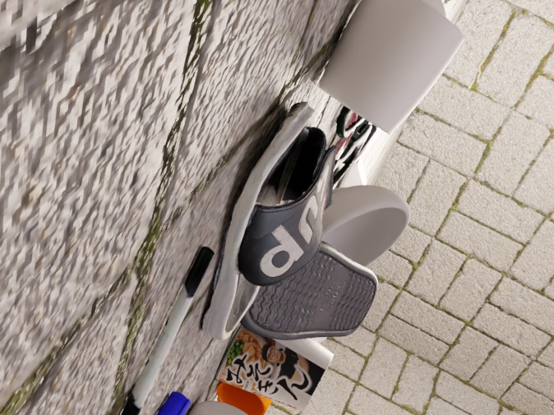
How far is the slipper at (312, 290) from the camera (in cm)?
82.9
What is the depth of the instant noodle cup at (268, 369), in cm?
99.8
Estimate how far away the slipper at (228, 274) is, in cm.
58.1
